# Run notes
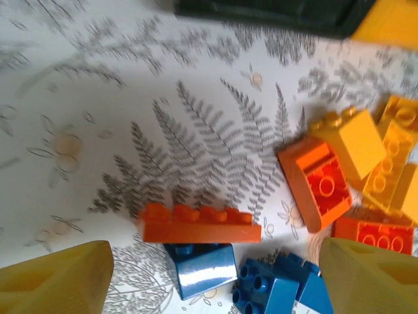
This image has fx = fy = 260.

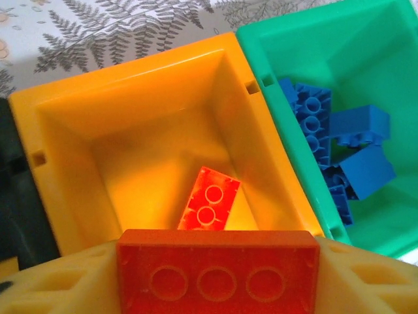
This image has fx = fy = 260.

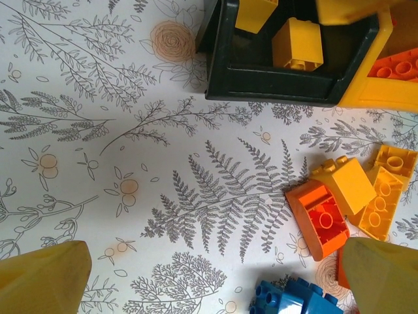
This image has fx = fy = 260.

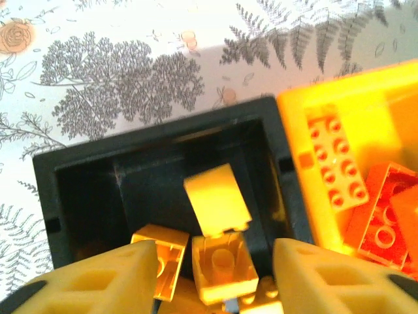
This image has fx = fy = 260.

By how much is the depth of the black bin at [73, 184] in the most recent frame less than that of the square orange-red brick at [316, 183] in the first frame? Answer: 1.5 inches.
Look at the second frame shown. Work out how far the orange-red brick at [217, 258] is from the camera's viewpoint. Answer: 2.9 inches.
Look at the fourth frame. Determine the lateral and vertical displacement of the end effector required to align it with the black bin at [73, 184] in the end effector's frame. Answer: Left 2.9 inches, then up 0.1 inches.
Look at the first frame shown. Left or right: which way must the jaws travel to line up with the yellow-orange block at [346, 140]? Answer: Right.
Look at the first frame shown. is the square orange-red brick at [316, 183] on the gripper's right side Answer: Yes.
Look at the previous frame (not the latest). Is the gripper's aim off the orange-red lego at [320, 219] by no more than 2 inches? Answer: No.
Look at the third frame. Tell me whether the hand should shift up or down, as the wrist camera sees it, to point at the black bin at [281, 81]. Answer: Up.
